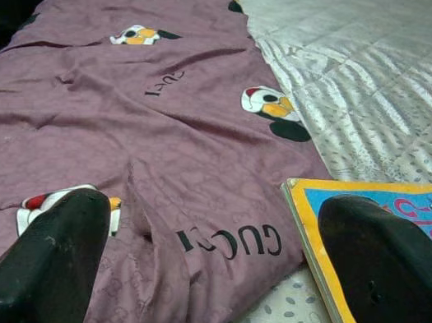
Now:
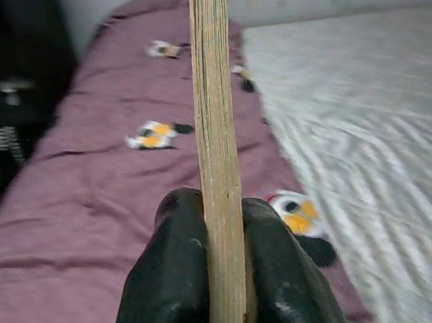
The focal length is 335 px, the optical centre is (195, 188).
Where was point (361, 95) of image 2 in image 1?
[342, 31]
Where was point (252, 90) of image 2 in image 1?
[238, 11]
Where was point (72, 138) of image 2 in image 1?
[51, 32]
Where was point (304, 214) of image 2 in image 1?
[281, 104]
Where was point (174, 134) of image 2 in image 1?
[158, 37]
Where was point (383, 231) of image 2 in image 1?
[352, 127]
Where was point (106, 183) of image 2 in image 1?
[87, 66]
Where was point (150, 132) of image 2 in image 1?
[134, 34]
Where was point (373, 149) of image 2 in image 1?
[348, 70]
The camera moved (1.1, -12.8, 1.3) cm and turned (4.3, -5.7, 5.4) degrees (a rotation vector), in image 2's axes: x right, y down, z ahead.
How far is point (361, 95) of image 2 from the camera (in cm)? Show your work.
Match in image 1: (342, 31)
Lens distortion: small
With the camera's turn undone = (342, 31) rotated by (-4.3, 5.7, -5.4) degrees = (363, 39)
Shift in y = 39 - 95 = -56 px
Pixels from centre = 39 - 188 = -149 px
Depth = (focal length · move down - pixels from centre · move ahead) / shift = (335 · (-12.8) - (-149) · 1.3) / (-56) = (-4288 - (-193.7)) / (-56) = -4094.3 / (-56) = 73.1 cm
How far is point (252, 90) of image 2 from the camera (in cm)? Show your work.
Match in image 1: (238, 11)
Lens distortion: small
With the camera's turn undone = (238, 11) rotated by (-4.3, 5.7, -5.4) degrees = (255, 35)
Shift in y = 35 - 90 = -55 px
Pixels from centre = 35 - 188 = -153 px
Depth = (focal length · move down - pixels from centre · move ahead) / shift = (335 · (-12.8) - (-153) · 1.3) / (-55) = (-4288 - (-198.9)) / (-55) = -4089.1 / (-55) = 74.3 cm
